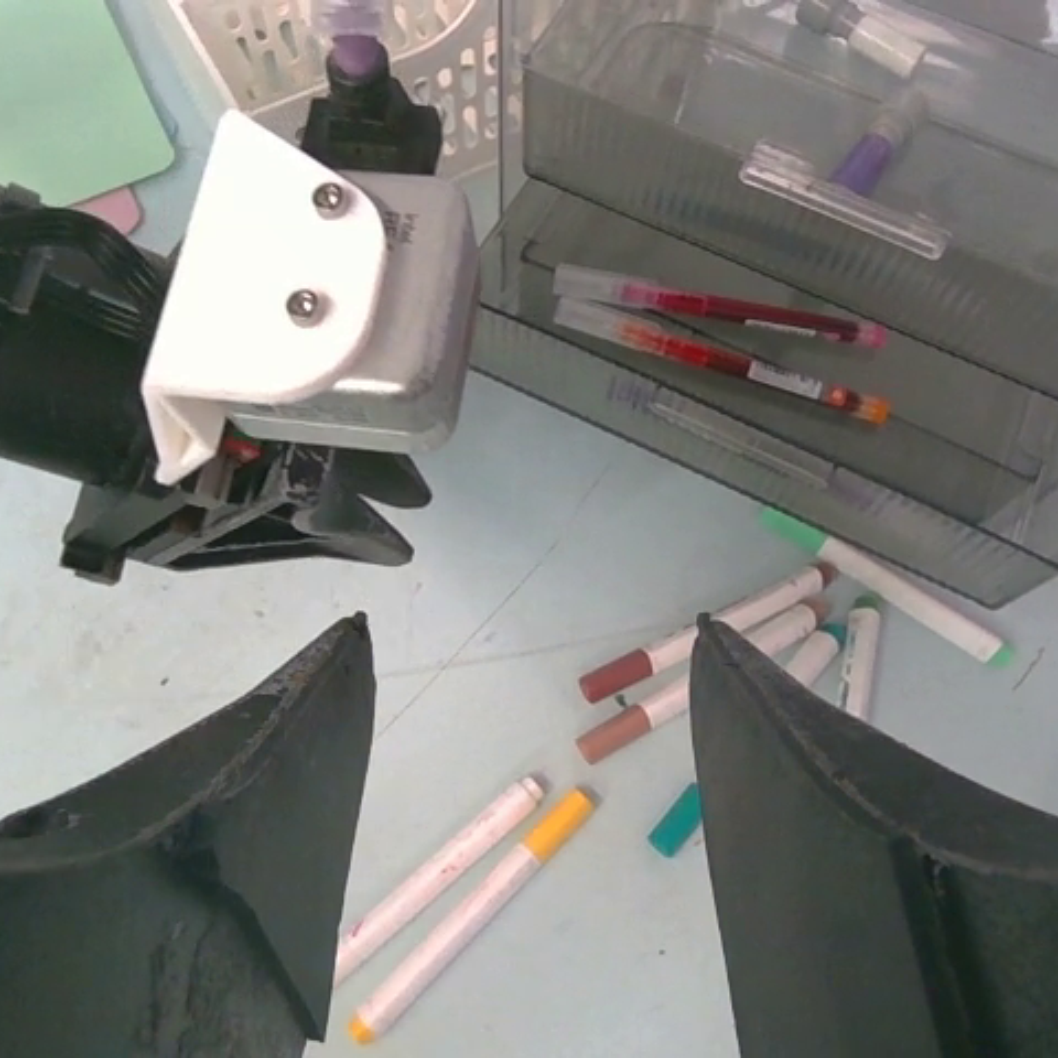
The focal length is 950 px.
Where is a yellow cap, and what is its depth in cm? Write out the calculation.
Position in the image: (569, 814)
Endpoints: (533, 852), (589, 795)
Size in the image = √((589 − 533)² + (852 − 795)²) = 80 px
True size ≈ 3.1 cm
Depth = focal length × true size ÷ size in the image = 950 × 3.1 ÷ 80 = 36.8 cm
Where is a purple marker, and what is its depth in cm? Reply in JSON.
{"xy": [907, 111], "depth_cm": 37.2}
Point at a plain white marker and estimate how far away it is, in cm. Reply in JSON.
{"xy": [366, 935], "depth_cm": 35.5}
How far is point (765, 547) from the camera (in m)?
0.433
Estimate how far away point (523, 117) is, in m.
0.349
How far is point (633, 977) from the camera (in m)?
0.362
